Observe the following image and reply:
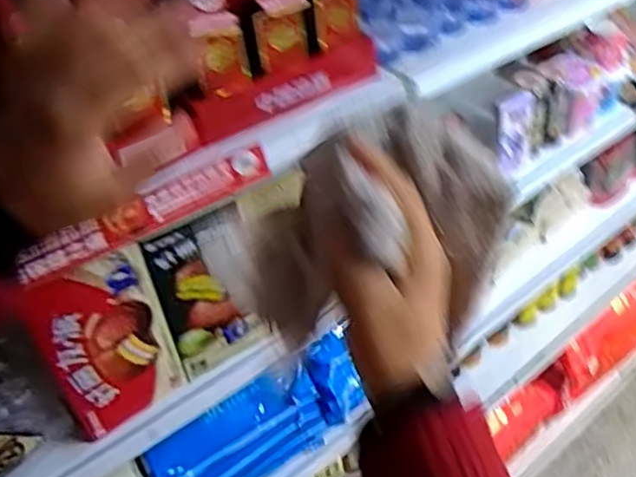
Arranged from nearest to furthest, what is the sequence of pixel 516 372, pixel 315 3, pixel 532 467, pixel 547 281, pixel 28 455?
1. pixel 315 3
2. pixel 28 455
3. pixel 547 281
4. pixel 516 372
5. pixel 532 467

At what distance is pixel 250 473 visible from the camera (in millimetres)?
1024

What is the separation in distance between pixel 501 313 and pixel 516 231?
0.168 m

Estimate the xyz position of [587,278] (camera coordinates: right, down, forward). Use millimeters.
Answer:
(703, 108, 1571)

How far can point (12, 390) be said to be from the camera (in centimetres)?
73.9

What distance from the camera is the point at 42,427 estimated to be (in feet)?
2.572

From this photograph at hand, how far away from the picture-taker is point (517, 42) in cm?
84.3

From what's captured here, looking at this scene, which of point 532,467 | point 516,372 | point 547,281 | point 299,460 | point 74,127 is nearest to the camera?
point 74,127

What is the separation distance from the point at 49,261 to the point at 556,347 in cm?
123.0

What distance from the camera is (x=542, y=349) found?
4.864ft

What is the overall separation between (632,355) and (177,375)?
5.036 ft

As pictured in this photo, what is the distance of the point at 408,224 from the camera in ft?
1.054

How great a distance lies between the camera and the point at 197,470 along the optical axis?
962mm

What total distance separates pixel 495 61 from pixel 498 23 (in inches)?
2.27

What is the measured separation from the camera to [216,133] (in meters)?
0.687

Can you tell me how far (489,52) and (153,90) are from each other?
60.5cm

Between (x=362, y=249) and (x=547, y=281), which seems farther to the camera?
(x=547, y=281)

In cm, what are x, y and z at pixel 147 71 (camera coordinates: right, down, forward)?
(-8.6, -8.6, 33.2)

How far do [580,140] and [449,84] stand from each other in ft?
1.266

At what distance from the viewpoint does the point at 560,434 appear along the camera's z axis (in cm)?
174.8

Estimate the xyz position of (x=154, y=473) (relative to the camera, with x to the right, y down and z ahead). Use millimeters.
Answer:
(-213, 312, 941)

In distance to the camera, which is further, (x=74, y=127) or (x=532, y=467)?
(x=532, y=467)

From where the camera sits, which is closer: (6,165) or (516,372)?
(6,165)
